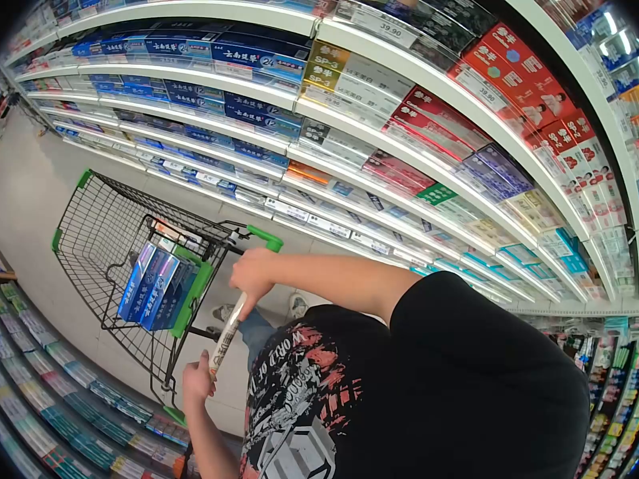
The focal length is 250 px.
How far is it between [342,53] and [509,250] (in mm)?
923

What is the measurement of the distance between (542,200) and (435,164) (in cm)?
33.8

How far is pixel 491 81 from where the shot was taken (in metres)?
0.26

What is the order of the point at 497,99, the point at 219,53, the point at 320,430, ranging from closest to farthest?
the point at 320,430 → the point at 497,99 → the point at 219,53

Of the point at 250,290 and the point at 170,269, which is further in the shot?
the point at 170,269

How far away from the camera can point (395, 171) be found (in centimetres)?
65.8

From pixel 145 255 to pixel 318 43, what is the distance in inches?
23.93

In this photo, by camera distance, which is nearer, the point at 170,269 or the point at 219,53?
the point at 219,53

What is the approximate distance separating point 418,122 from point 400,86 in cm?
9.4

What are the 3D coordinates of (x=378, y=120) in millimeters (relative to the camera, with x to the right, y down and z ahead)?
(127, -263, 484)

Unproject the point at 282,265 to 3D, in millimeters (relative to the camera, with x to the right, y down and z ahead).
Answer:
(-70, 49, 458)

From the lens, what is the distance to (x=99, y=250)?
774mm

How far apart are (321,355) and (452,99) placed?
482 millimetres

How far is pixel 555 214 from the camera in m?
0.46

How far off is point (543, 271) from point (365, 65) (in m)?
1.13

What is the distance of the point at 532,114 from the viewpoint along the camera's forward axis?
0.27 meters

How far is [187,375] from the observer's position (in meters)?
0.41

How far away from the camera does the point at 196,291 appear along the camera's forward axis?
26.56 inches

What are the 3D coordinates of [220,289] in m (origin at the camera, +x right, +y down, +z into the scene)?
(-0.559, 0.274, 1.281)

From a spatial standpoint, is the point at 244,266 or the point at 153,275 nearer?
the point at 244,266

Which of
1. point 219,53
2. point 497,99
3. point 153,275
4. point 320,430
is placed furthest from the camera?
point 153,275

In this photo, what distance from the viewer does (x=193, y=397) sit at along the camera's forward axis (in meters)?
0.38

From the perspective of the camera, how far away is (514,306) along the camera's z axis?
1276 mm
